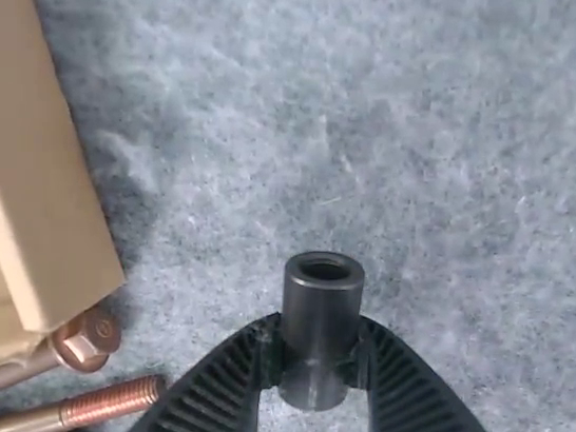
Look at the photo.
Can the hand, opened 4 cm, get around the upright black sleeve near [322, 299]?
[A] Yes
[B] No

A

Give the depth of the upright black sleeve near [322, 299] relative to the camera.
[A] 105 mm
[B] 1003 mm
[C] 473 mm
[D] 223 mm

A

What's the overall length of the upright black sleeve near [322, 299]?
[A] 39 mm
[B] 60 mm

A

